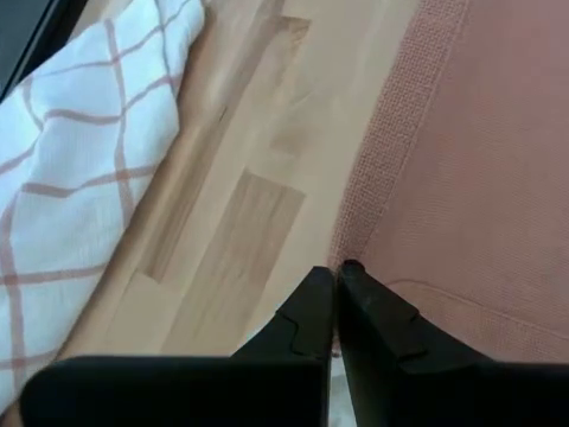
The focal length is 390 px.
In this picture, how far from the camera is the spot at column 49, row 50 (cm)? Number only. 34.0
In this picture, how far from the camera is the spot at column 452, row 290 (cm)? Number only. 15.8
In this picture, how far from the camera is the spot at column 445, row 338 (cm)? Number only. 6.4
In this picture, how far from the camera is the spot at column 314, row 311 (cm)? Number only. 7.5
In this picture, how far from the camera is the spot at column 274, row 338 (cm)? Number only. 6.4
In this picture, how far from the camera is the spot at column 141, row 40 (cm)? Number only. 28.1
